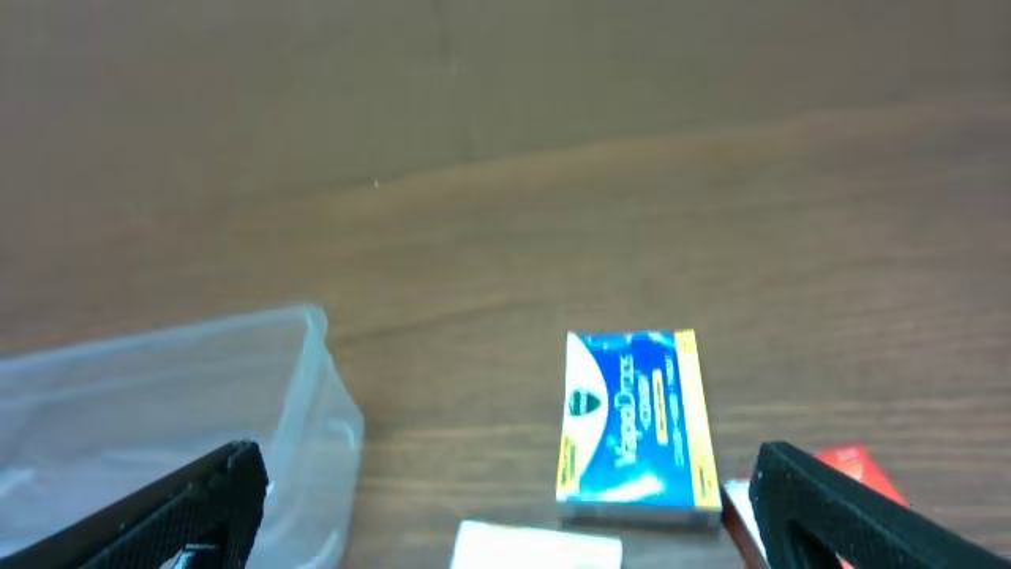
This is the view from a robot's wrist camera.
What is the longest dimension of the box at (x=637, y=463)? 4.4 in.
